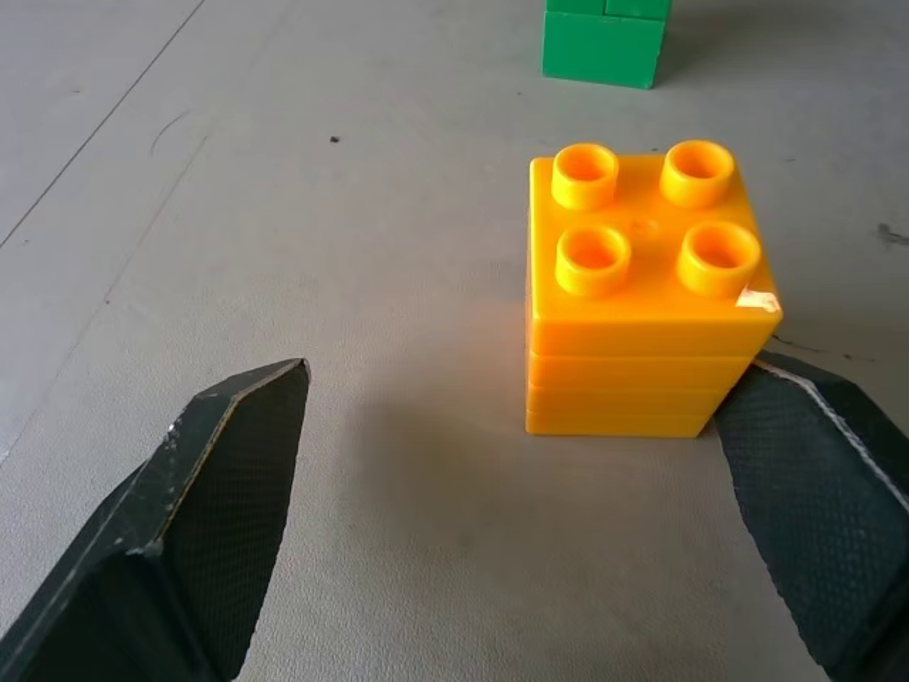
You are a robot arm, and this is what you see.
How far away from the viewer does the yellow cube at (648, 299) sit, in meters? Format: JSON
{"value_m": 0.073}
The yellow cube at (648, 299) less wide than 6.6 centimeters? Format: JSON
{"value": true}
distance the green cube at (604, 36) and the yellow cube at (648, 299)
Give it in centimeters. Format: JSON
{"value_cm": 10.1}
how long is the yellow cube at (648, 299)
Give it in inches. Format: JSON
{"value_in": 1.8}
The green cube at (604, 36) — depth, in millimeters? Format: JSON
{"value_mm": 142}
